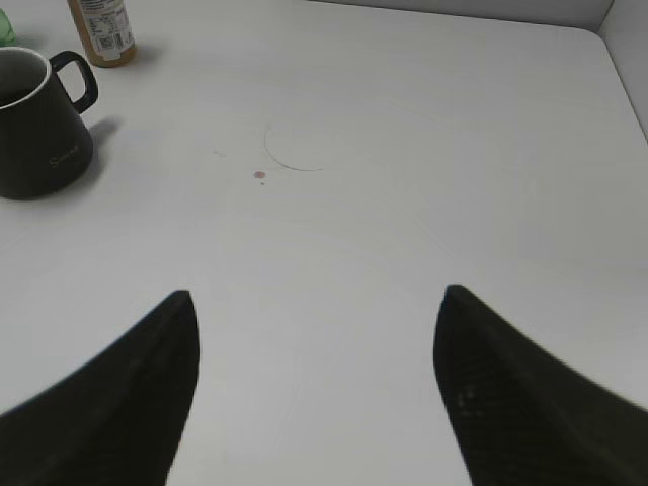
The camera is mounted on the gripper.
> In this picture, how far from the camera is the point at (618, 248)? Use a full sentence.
The camera sees the point at (618, 248) at a depth of 403 mm.
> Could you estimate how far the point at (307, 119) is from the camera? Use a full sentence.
The camera is separated from the point at (307, 119) by 484 mm.
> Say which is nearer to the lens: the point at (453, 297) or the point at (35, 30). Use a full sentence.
When the point at (453, 297) and the point at (35, 30) are compared by distance to the camera, the closer is the point at (453, 297).
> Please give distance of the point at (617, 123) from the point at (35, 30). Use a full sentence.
The point at (617, 123) and the point at (35, 30) are 627 mm apart.
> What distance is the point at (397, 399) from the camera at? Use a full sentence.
The estimated depth of the point at (397, 399) from the camera is 318 mm.
